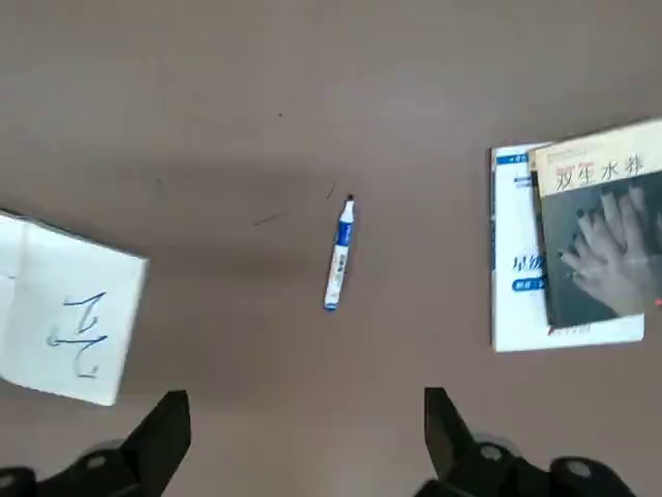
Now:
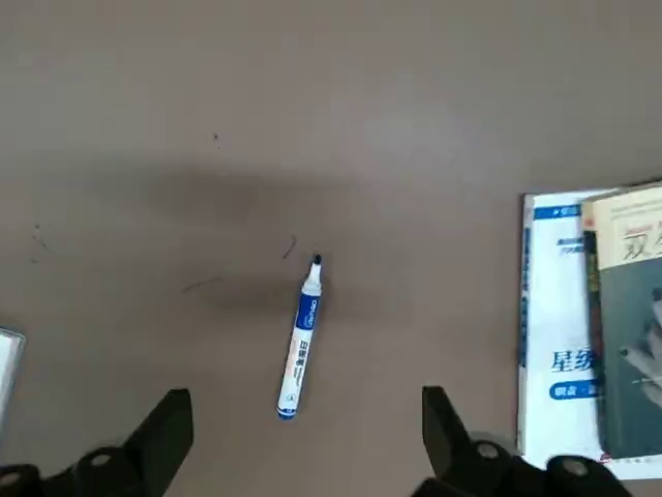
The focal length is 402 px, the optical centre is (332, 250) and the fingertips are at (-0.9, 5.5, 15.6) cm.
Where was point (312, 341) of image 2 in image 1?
[348, 254]
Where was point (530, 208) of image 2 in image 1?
[494, 157]
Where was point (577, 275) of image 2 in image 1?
[528, 202]
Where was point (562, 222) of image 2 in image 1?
[516, 166]
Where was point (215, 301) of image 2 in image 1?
[280, 229]
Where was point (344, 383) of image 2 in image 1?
[371, 284]
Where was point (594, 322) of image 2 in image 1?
[539, 234]
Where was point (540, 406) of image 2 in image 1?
[506, 296]
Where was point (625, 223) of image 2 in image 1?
[556, 164]
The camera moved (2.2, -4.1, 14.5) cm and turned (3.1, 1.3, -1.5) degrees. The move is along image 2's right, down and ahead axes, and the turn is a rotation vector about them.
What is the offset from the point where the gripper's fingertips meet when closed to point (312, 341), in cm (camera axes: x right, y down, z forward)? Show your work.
Same point in image 1: (348, 254)
Lens distortion: small
With the camera's turn undone = (348, 254) rotated by (-3.1, -1.3, 1.5) degrees = (338, 276)
Shift in y = 276 - 341 = -65 px
Pixels from centre = 276 - 250 = 26 px
Depth = (focal length * move down - pixels from centre * move ahead) / shift = (402 * (-4.1) - 26 * 14.5) / (-65) = (-1648.2 - 377) / (-65) = -2025.2 / (-65) = 31.2 cm
Right of the camera = (x - centre x) * depth / focal length = (312 - 332) * 31.2 / 402 = -1.6 cm
Down from the camera = (y - centre y) * depth / focal length = (341 - 250) * 31.2 / 402 = 7.1 cm
From the fingertips = (right, down, depth) - fingertips = (-1.6, 7.1, 31.2) - (-0.9, 5.5, 15.6) = (-0.7, 1.6, 15.6) cm
If I closed now, would that point be between the fingertips? no
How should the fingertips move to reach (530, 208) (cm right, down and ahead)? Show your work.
Same point in image 1: (494, 157)
Lens distortion: small
With the camera's turn undone = (494, 157) rotated by (-3.1, -1.3, 1.5) degrees = (484, 184)
Shift in x = 484 - 530 = -46 px
Pixels from centre = 484 - 332 = 152 px
Depth = (focal length * move right - pixels from centre * move ahead) / shift = (402 * 2.2 - 152 * 14.5) / (-46) = (884.4 - 2204) / (-46) = -1319.6 / (-46) = 28.7 cm
Right of the camera = (x - centre x) * depth / focal length = (530 - 332) * 28.7 / 402 = 14.1 cm
Down from the camera = (y - centre y) * depth / focal length = (208 - 250) * 28.7 / 402 = -3.0 cm
From the fingertips = (right, down, depth) - fingertips = (14.1, -3.0, 28.7) - (-0.9, 5.5, 15.6) = (15.0, -8.5, 13.1) cm
If I closed now, would that point be between the fingertips? no
